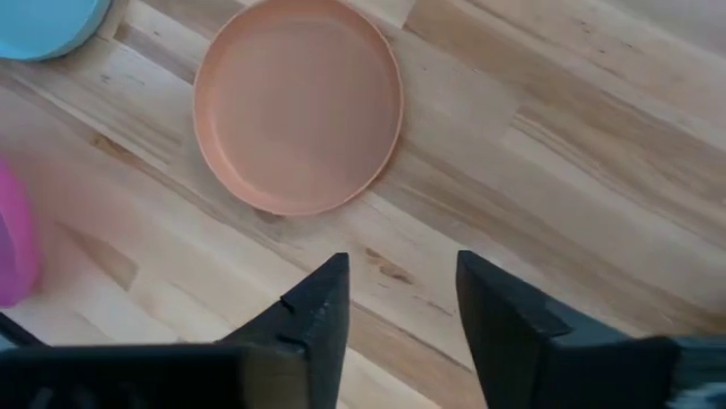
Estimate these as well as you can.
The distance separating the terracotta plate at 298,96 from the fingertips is 25.9 cm.
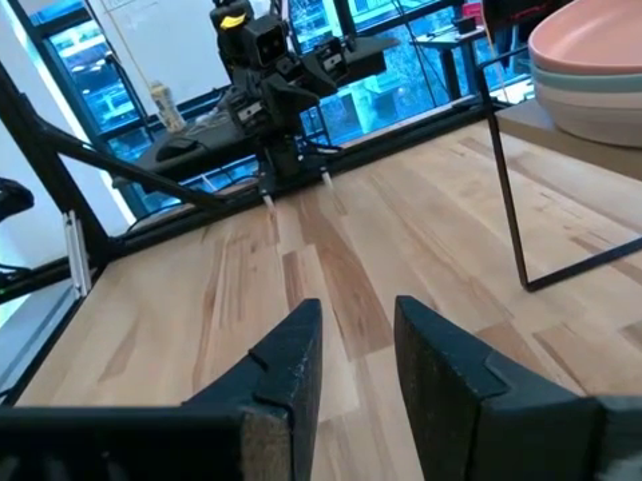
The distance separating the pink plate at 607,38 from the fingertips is 27.3 cm.
